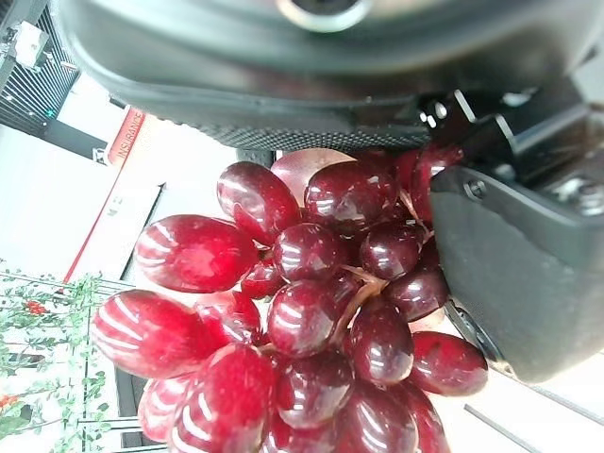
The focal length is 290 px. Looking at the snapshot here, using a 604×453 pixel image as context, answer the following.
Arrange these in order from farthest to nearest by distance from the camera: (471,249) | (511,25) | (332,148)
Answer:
(332,148)
(471,249)
(511,25)

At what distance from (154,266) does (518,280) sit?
0.085 metres

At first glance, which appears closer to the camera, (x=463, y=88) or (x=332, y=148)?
(x=463, y=88)

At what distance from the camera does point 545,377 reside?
0.071 meters

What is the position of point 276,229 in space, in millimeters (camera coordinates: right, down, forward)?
(-12, -2, 84)

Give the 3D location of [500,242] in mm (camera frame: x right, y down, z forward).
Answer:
(39, 1, 60)

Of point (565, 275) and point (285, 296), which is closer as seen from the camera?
point (565, 275)

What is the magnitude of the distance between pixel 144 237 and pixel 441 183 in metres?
0.074

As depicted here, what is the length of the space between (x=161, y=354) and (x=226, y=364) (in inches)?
0.70

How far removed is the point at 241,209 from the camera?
8.5 centimetres

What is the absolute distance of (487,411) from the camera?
37.0 centimetres

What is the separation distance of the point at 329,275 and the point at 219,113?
4.9cm

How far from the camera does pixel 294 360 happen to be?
7.8 centimetres

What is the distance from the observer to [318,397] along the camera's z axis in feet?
0.243

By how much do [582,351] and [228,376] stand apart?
8.1 cm

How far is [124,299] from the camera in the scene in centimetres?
7.6

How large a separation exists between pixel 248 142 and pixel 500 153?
66 mm

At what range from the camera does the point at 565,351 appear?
0.063 meters

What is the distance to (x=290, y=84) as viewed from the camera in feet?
0.182

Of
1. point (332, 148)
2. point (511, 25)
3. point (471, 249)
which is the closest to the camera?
point (511, 25)

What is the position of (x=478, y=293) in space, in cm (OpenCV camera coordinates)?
(4.1, 1.4, 7.3)

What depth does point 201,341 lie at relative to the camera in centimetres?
7.9
